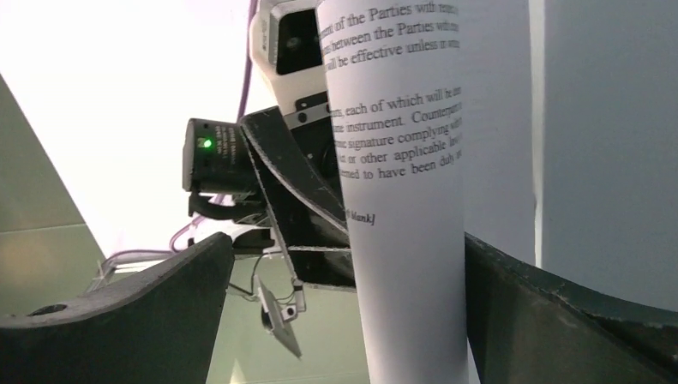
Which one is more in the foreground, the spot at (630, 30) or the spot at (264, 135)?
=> The spot at (630, 30).
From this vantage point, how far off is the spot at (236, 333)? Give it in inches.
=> Approx. 67.3 in.
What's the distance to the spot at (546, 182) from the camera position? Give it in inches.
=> Approx. 6.9 in.
